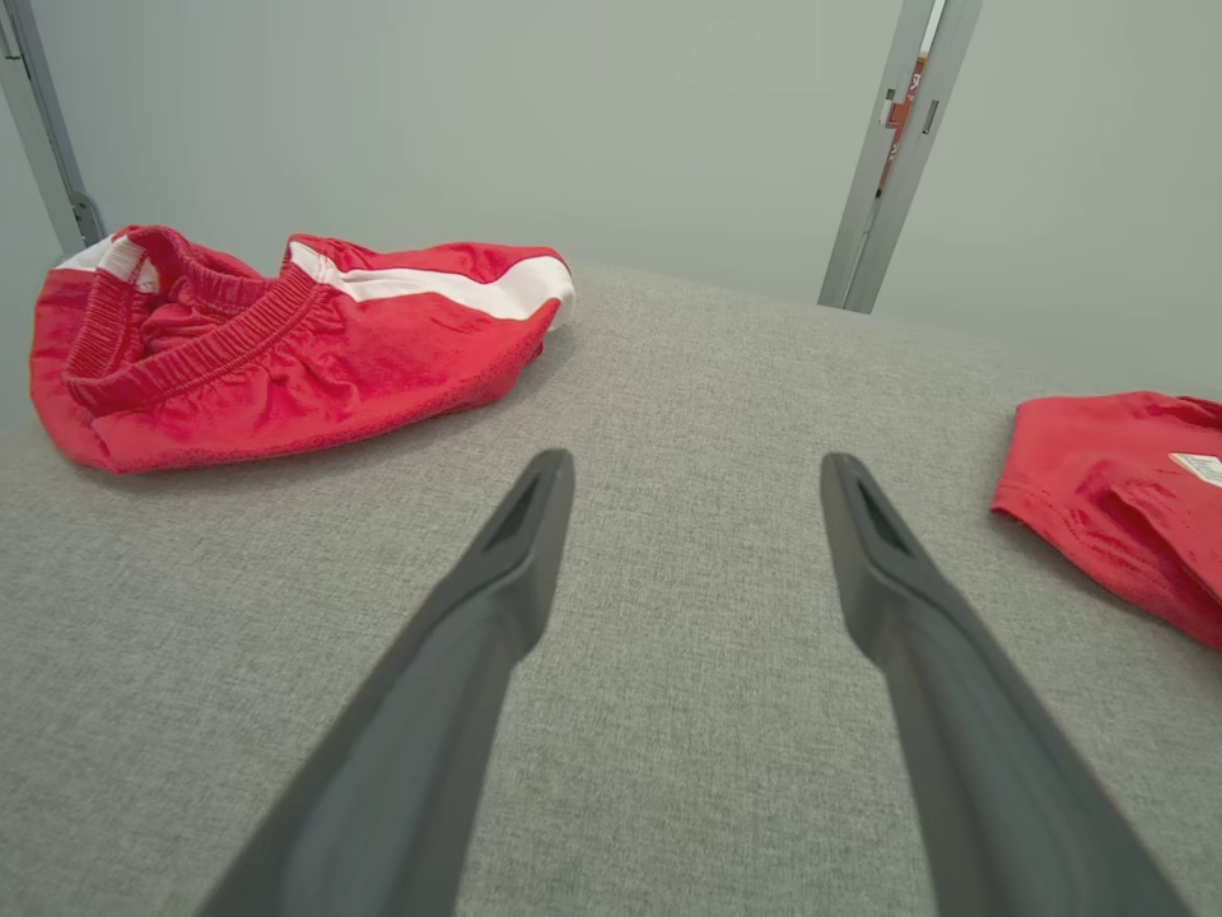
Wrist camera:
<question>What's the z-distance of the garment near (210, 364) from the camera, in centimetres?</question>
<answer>About 25.3 cm from the camera.</answer>
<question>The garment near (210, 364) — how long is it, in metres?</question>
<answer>It's about 0.232 m long.</answer>
